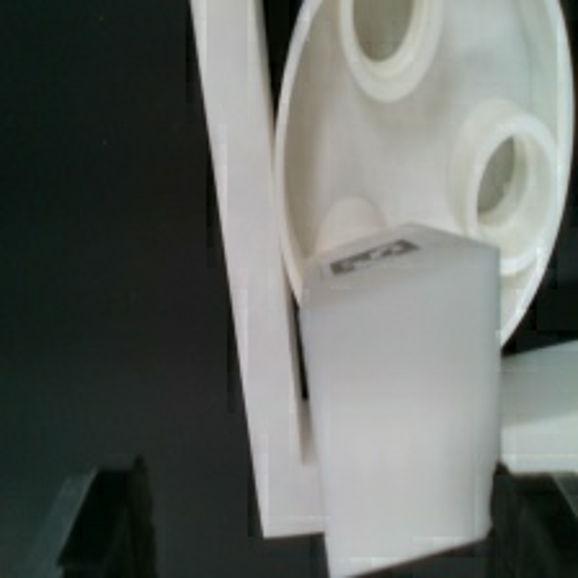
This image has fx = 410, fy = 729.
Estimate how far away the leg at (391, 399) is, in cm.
7.8
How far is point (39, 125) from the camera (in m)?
0.168
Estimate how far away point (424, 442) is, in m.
0.079
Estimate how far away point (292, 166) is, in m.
0.161
